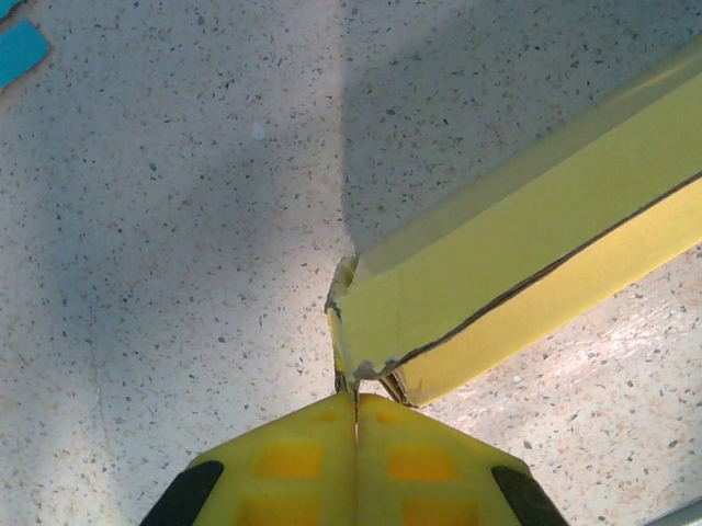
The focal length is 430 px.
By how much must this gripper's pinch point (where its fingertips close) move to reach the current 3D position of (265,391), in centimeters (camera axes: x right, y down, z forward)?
(-4.9, 3.8, 14.5)

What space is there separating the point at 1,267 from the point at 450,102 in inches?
10.82

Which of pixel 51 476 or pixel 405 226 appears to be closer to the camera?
pixel 405 226

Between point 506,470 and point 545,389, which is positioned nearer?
point 506,470

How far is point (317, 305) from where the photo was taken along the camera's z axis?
0.234 metres

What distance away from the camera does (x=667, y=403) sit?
21.9cm

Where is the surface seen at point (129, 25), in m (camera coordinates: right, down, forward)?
(-0.125, -0.134, 0.239)

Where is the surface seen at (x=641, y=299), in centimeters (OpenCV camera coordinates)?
(15.0, 1.9, 21.9)

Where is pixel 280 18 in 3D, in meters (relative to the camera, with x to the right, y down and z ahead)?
(-0.039, -0.133, 0.231)

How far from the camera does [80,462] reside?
25.0 cm

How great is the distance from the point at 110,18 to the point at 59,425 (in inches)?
9.38

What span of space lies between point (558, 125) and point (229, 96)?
177mm

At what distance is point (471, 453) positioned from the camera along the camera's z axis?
66 millimetres

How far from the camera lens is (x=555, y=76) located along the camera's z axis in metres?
0.219

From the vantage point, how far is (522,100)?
0.221 metres

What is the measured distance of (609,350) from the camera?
22.1 centimetres

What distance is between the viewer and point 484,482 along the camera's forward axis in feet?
0.191

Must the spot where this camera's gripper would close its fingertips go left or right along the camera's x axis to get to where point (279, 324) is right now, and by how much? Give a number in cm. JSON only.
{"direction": "left", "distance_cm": 4.1}

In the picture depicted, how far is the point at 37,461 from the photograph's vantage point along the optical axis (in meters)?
0.252

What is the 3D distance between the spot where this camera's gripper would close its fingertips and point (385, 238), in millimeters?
144

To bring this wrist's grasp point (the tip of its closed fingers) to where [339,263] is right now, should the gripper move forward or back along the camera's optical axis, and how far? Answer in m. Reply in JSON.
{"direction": "forward", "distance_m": 0.138}

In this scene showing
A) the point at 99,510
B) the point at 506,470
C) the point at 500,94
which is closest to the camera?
the point at 506,470

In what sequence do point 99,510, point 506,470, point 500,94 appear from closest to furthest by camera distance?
point 506,470, point 500,94, point 99,510

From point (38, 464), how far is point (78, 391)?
0.051 m

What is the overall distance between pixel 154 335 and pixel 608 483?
26.0 centimetres

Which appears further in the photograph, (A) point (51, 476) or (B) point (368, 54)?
(A) point (51, 476)

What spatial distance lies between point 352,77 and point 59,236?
0.191 metres
